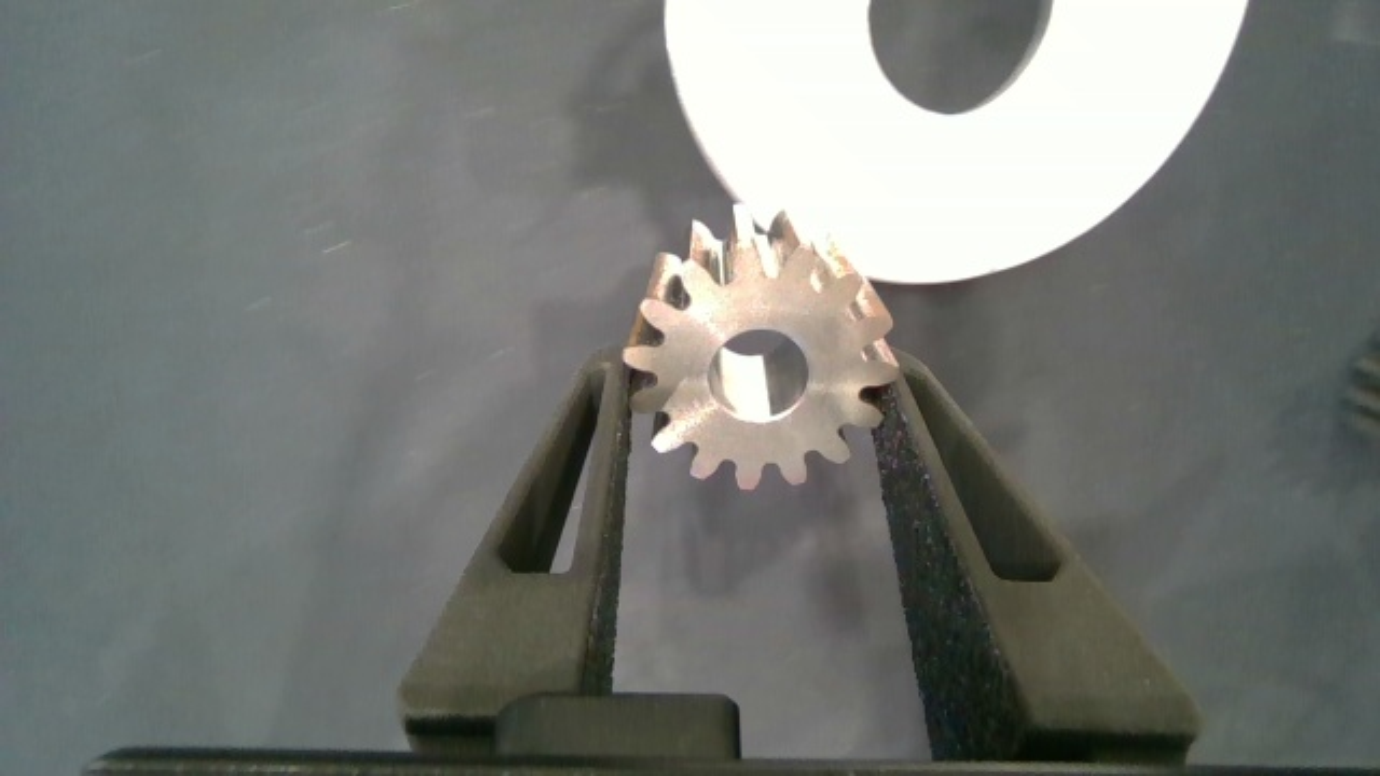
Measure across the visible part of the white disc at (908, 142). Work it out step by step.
True size ≈ 12.6 cm
Edge pixels: (697, 142), (1178, 142)
Size in pixels = 1178 - 697 = 481 px
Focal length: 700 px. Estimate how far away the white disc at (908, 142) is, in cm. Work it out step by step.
Depth = focal length · true size / size in pixels = 700 · 12.6 / 481 = 18.3 cm
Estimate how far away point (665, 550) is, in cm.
24.0
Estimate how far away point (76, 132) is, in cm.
18.5
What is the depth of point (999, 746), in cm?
6.8
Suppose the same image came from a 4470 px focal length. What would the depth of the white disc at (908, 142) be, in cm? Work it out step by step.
Depth = focal length · true size / size in pixels = 4470 · 12.6 / 481 = 117.1 cm
